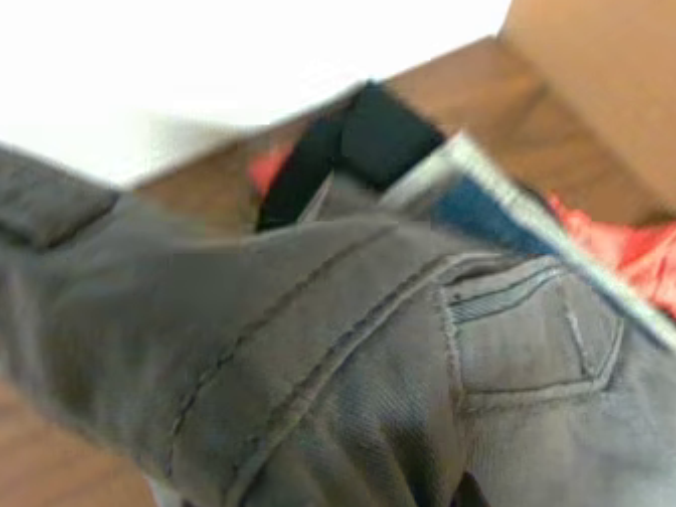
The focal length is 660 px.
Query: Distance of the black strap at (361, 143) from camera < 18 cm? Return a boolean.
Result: False
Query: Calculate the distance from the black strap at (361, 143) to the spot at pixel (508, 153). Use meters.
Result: Approximately 0.128 m.
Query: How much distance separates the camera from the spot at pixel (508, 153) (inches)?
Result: 19.1 in or so.
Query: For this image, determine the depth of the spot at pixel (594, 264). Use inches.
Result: About 14.1 in.
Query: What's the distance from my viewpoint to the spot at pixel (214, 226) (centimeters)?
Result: Looks like 42.4 cm.
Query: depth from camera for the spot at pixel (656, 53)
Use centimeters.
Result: Its depth is about 42.7 cm.
